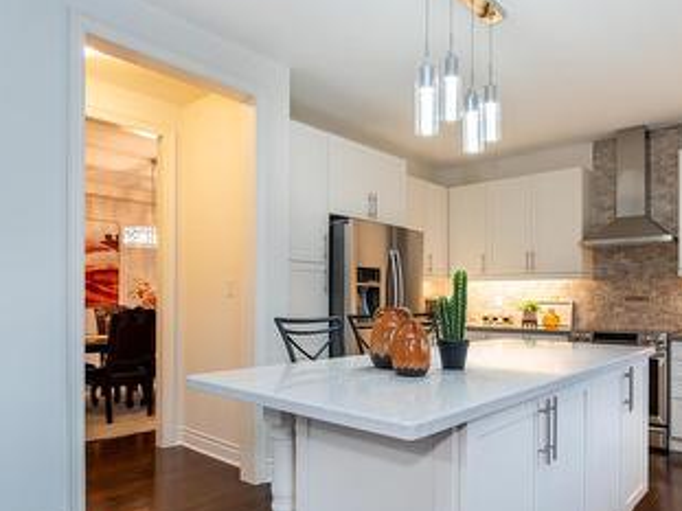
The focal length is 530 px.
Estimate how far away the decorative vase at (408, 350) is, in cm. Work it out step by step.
Edges: (410, 317), (410, 377)
Actual size ≈ 21.0 cm
Size in pixels = 377 - 317 = 60 px
Distance from the camera = focal length * actual size / size in pixels = 530 * 21.0 / 60 = 185.5 cm
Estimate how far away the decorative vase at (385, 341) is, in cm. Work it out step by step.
Edges: (398, 307), (376, 367)
Actual size ≈ 24.3 cm
Size in pixels = sqrt((398 - 376)^2 + (367 - 307)^2) = 64 px
Distance from the camera = focal length * actual size / size in pixels = 530 * 24.3 / 64 = 201.2 cm
